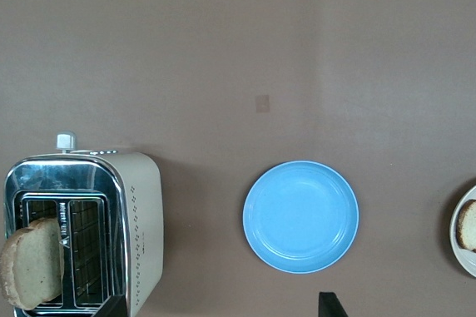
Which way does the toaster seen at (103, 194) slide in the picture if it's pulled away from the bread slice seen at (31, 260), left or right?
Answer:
right
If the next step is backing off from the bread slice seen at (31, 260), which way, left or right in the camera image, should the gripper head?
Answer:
right
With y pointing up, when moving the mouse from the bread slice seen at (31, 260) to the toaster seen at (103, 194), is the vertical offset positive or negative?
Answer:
positive
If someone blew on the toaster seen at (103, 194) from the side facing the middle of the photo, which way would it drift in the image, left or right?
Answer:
left
